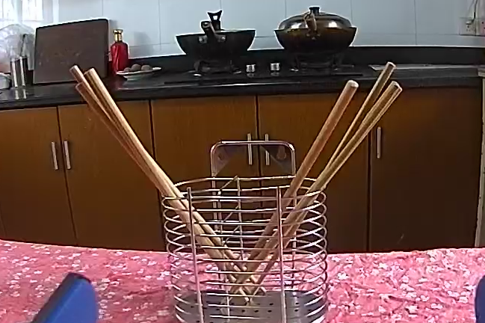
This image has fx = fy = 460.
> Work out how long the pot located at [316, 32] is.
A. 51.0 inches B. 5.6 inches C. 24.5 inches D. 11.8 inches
D
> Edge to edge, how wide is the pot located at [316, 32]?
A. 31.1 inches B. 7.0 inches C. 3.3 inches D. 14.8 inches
B
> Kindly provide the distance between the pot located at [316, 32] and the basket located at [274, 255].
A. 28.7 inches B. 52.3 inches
B
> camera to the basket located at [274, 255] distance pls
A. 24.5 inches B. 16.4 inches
B
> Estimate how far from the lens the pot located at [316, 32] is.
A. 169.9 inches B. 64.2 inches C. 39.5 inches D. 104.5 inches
B
